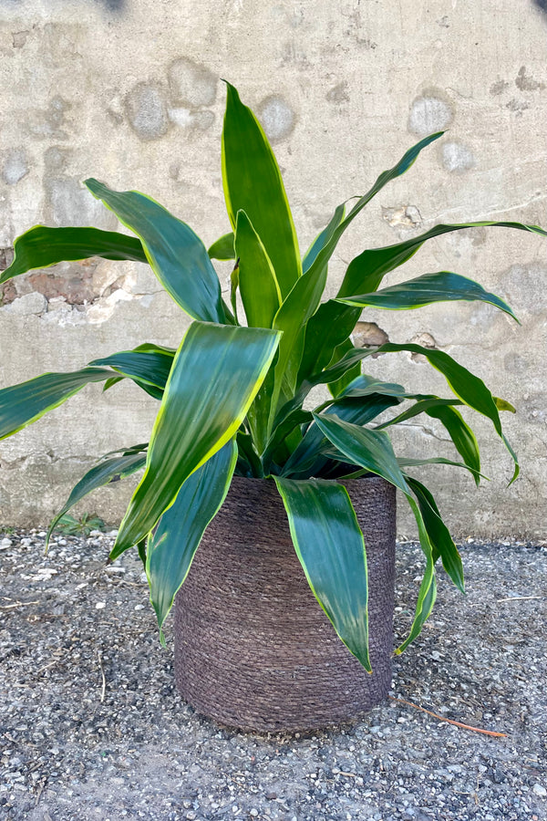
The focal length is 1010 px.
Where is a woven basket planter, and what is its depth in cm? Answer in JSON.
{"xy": [279, 618], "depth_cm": 110.0}
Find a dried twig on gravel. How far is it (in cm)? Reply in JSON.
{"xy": [450, 720], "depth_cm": 118.5}
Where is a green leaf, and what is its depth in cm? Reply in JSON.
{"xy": [316, 288], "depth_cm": 102.2}
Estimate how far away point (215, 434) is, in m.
0.844
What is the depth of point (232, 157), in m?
1.079
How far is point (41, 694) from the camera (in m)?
1.234
